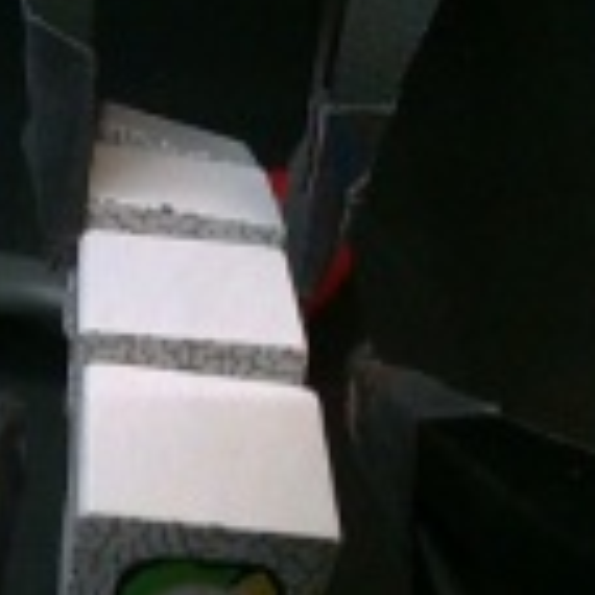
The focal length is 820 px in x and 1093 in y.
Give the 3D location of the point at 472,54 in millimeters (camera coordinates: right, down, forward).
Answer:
(100, -106, 496)

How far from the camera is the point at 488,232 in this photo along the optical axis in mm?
417

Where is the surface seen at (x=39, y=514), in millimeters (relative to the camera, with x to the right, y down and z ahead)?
(-99, 63, 306)

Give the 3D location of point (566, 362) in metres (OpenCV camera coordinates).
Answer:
(0.115, 0.021, 0.377)

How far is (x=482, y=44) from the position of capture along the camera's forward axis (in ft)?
1.653

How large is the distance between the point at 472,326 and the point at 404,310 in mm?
30

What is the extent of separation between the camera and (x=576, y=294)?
40.0 centimetres

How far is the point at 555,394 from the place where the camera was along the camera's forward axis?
36.7 centimetres

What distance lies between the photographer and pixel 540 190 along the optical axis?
1.434 feet

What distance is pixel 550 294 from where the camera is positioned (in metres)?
0.398

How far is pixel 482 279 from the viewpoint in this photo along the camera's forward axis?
1.308ft

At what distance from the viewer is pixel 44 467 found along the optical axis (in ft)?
1.040

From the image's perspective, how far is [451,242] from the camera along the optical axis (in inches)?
16.16
